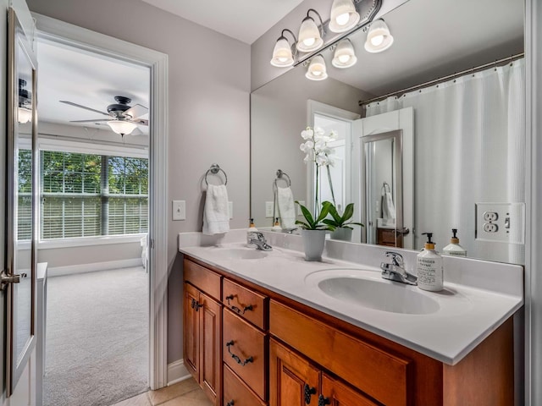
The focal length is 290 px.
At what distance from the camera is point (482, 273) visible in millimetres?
1029

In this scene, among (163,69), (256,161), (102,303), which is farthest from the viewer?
(102,303)

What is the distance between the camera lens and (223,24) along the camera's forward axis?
2031 millimetres

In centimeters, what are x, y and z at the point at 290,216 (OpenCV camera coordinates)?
(14, 10, 198)

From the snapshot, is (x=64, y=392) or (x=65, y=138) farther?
(x=65, y=138)

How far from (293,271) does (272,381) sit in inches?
17.0

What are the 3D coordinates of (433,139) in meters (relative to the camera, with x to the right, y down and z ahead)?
(0.68, -0.27, 1.22)

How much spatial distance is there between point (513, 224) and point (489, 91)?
490mm

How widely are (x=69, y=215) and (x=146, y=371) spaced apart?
151 inches

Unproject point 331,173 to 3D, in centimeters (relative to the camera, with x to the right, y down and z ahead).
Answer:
(35, -17, 169)

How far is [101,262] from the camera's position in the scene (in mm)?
4957

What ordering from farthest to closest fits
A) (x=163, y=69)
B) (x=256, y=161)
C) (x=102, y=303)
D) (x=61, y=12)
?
(x=102, y=303) → (x=256, y=161) → (x=163, y=69) → (x=61, y=12)

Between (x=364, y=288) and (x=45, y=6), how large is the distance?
210cm

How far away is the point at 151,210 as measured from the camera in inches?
72.8

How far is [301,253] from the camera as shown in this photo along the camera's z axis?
1787 mm

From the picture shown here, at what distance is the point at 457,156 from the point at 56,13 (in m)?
2.07

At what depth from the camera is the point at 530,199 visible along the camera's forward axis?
3.11ft

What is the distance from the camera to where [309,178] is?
184cm

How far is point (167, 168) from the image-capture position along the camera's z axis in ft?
6.12

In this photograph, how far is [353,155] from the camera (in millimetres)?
1556

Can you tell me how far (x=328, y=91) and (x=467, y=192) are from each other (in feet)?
3.11

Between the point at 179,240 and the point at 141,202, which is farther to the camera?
the point at 141,202
